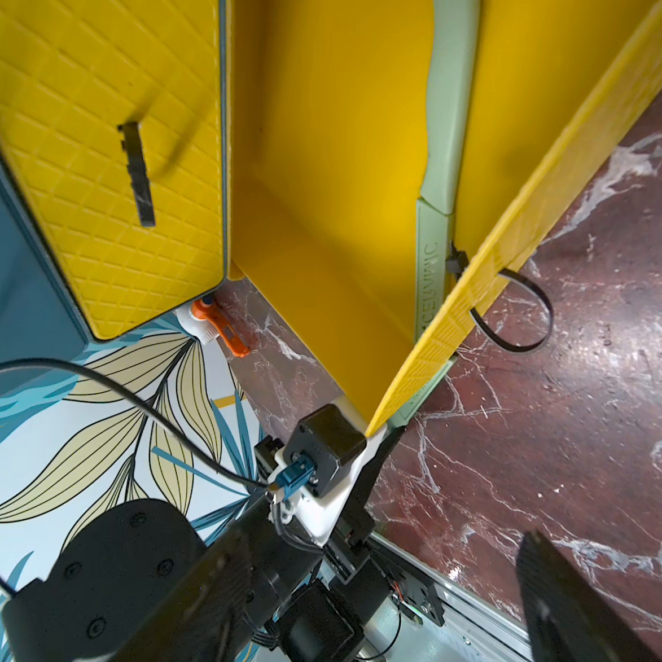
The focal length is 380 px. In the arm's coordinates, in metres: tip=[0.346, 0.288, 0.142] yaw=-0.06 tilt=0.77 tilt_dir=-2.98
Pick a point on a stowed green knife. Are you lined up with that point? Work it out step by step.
Stowed green knife: at (449, 117)
Where the gripper would land if lowered straight down: (580, 323)
Gap right in the picture ≈ -0.069 m
Gap up in the picture ≈ 0.073 m
Picture right, in the arm's axes = (cos(yaw), sin(yaw)) = (cos(-0.06), sin(-0.06)) = (0.998, -0.060)
Picture up, in the arm's axes = (-sin(yaw), cos(yaw)) = (0.060, 0.998)
Move = gap right * picture right + gap up * picture up = -0.069 * (0.998, -0.060) + 0.073 * (0.060, 0.998) = (-0.064, 0.077) m
Goal = tip + move = (0.346, 0.288) + (-0.064, 0.077) = (0.282, 0.365) m
Distance to move = sqrt((-0.064)^2 + 0.077^2) = 0.100 m
Lined up (within 0.02 m)? 0.100 >= 0.02, so no
